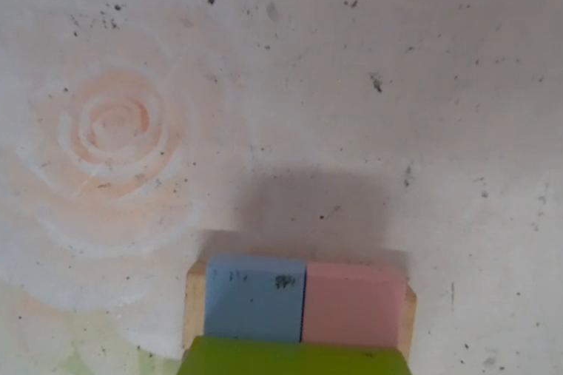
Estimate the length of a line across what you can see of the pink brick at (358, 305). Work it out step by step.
Real size ≈ 3.0 cm
Opposite edges: (304, 301), (408, 309)
Size in pixels = √((408 - 304)² + (309 - 301)²) = 104 px
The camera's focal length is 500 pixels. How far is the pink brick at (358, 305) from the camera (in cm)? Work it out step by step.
Depth = focal length · real size / size in pixels = 500 · 3.0 / 104 = 14.4 cm
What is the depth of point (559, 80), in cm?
16.5
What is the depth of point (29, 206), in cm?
16.8
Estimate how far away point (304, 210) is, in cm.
17.0
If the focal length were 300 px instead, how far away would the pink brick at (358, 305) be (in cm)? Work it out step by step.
Depth = focal length · real size / size in pixels = 300 · 3.0 / 104 = 8.7 cm
